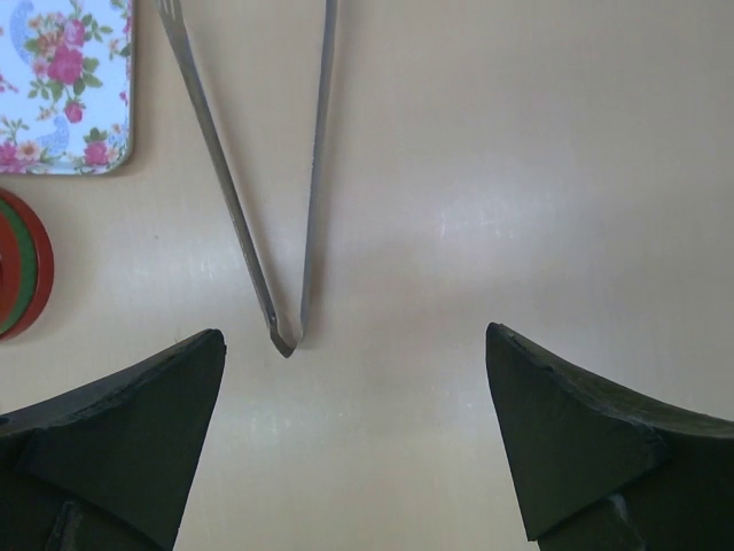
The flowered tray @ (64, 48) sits 29 cm from the gripper's fingertips.
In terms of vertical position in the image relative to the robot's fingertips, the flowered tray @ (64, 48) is further up.
